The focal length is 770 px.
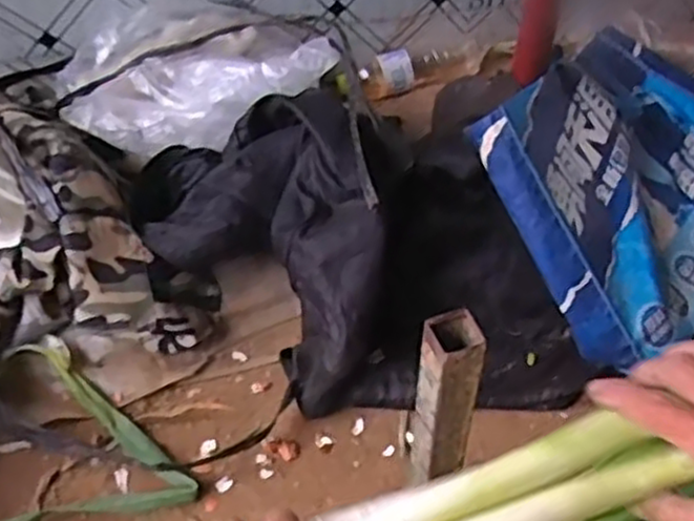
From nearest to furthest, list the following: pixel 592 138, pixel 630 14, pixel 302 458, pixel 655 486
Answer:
pixel 655 486 < pixel 302 458 < pixel 592 138 < pixel 630 14

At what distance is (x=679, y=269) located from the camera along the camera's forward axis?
0.953m

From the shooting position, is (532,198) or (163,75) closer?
(532,198)

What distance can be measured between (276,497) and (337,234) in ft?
0.918

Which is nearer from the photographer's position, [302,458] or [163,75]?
[302,458]

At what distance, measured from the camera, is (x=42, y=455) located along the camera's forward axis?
82.5cm

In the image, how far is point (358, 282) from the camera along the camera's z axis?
810 mm

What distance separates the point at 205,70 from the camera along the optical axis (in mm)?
956

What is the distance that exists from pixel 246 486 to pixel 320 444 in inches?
3.58

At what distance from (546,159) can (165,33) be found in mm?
518

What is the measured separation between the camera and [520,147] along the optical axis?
0.826m

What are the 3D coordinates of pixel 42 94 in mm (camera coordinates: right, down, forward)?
(-426, -233, 1102)

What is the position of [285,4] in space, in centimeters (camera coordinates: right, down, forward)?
(-8.8, -36.4, 110.7)

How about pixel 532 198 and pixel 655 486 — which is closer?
pixel 655 486

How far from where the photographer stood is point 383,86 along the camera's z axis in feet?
3.918

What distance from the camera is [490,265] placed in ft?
3.056

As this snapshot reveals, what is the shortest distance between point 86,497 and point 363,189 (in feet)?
1.394

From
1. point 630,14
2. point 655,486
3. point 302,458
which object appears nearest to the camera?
point 655,486

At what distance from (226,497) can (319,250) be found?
0.894 ft

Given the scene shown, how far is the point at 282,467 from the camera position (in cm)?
83.1

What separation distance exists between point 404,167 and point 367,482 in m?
0.358

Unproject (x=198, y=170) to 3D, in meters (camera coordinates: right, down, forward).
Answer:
(-0.173, -0.105, 0.912)

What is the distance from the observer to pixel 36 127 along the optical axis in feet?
2.797
